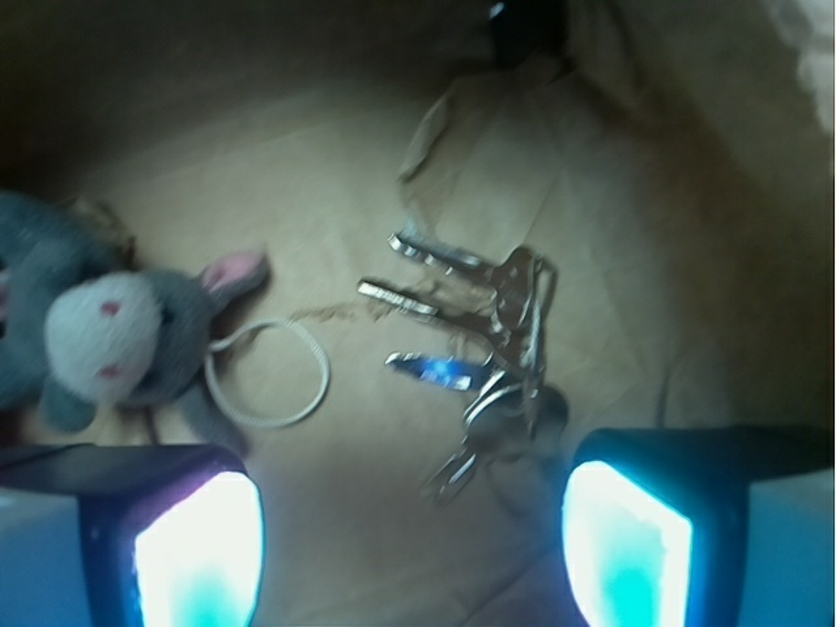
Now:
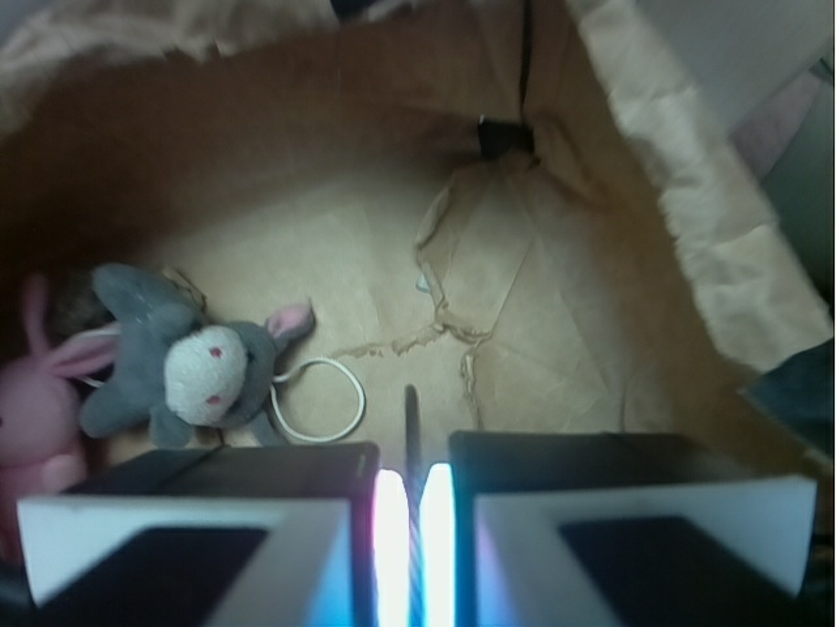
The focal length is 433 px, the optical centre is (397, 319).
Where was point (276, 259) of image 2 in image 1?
[223, 192]
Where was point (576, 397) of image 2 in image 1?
[602, 383]
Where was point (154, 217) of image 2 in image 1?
[74, 137]
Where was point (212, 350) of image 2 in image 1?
[105, 306]
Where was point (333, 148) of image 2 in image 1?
[298, 46]
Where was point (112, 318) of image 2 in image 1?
[5, 260]
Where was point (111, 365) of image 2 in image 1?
[4, 321]
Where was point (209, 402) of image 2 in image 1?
[104, 375]
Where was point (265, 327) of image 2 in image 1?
[199, 278]
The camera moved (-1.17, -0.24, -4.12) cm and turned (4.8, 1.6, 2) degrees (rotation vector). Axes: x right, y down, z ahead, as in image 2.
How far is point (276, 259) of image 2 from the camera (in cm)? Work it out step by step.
In image 1: (223, 192)
Lens distortion: small
Corrected for the turn = (223, 192) rotated by (-4.8, -1.6, -2) degrees = (209, 236)
Shift in x = 209 − 276 = -67 px
Pixels from centre = 209 − 397 = -188 px
Depth = (focal length × move right − pixels from centre × move ahead) ÷ shift = (433 × (-1.17) − (-188) × (-4.12)) ÷ (-67) = (-506.61 − 774.56) ÷ (-67) = -1281.17 ÷ (-67) = 19.1 cm
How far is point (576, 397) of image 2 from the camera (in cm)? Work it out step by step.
In image 1: (602, 383)
Lens distortion: small
Corrected for the turn = (602, 383) rotated by (-4.8, -1.6, -2) degrees = (593, 412)
Shift in x = 593 − 576 = 17 px
Pixels from centre = 593 − 397 = 196 px
Depth = (focal length × move right − pixels from centre × move ahead) ÷ shift = (433 × (-1.17) − 196 × (-4.12)) ÷ 17 = (-506.61 − (-807.52)) ÷ 17 = 300.91 ÷ 17 = 17.7 cm
